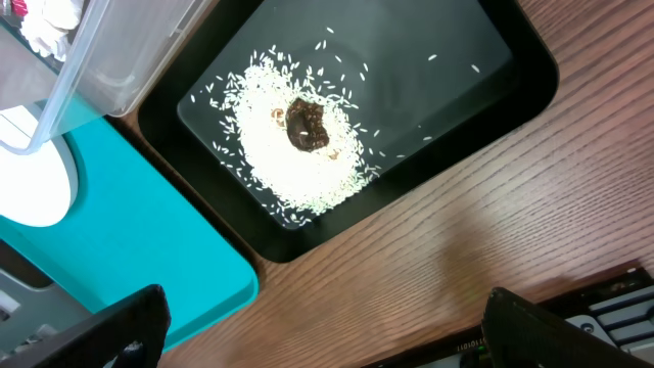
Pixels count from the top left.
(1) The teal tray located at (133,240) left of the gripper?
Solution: yes
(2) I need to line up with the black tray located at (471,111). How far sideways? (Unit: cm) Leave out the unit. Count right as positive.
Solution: 10.9
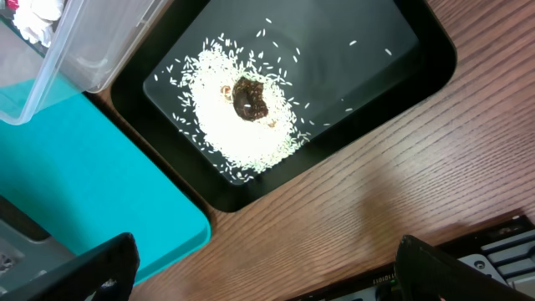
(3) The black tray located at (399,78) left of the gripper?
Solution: no
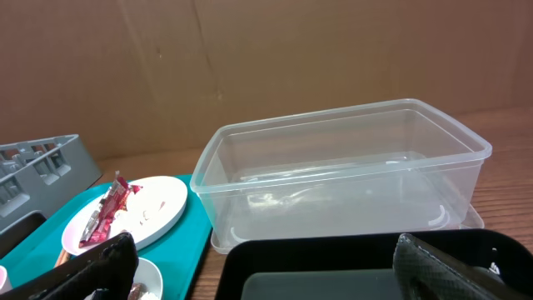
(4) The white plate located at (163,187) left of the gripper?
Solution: yes
